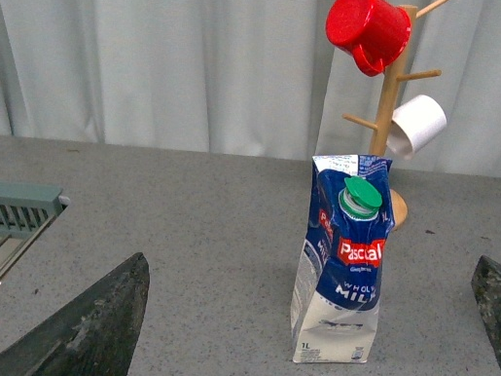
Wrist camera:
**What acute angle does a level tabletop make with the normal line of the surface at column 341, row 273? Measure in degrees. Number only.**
4

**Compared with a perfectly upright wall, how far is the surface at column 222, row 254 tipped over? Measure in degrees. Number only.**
90

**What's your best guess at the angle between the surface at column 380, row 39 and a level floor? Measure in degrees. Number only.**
83

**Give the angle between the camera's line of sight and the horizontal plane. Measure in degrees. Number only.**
33

